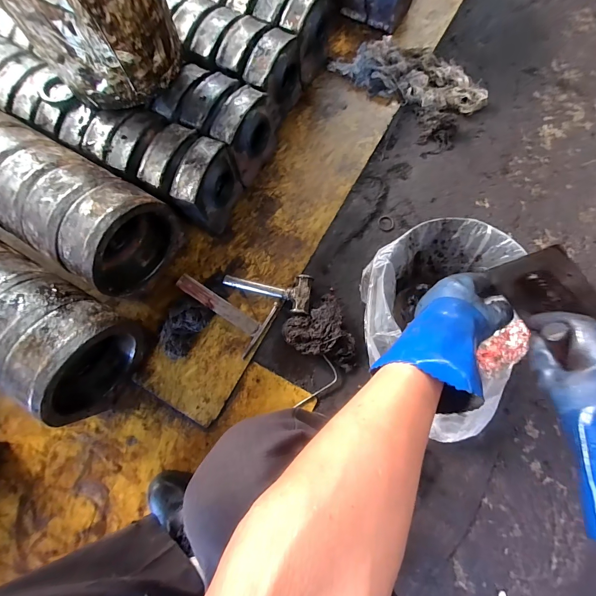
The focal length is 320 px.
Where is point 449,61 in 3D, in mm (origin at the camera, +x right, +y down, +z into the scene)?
(424, -663, 902)

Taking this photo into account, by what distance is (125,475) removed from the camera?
25.96 inches

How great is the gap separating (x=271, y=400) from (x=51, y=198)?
579 mm

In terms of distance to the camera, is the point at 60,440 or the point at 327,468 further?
the point at 60,440

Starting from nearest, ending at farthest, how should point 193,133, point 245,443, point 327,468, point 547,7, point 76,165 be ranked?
point 327,468
point 245,443
point 76,165
point 193,133
point 547,7

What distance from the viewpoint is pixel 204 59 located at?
75.1 centimetres

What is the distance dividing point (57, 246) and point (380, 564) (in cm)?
68.4

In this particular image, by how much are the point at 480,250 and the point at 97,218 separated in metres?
0.722

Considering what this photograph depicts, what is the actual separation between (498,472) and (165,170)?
0.935 metres

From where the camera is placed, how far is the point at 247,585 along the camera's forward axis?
163mm

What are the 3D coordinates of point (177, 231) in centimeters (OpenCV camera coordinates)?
(-28.8, -15.7, 75.7)

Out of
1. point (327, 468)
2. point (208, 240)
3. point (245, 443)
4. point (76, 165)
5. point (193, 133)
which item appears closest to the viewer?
point (327, 468)

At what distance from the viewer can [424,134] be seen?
2.814ft

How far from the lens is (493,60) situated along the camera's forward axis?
920 mm

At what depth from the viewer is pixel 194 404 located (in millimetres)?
704

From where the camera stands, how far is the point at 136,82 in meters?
0.641

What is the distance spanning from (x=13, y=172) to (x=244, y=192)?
1.514 ft

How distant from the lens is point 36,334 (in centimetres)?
51.8

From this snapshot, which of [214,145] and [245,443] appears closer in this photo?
[245,443]

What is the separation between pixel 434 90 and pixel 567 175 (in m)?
0.408

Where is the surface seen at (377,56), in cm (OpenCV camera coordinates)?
(21.5, -65.6, 87.0)

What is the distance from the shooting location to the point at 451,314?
0.344 m

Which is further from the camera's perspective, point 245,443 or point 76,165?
point 76,165
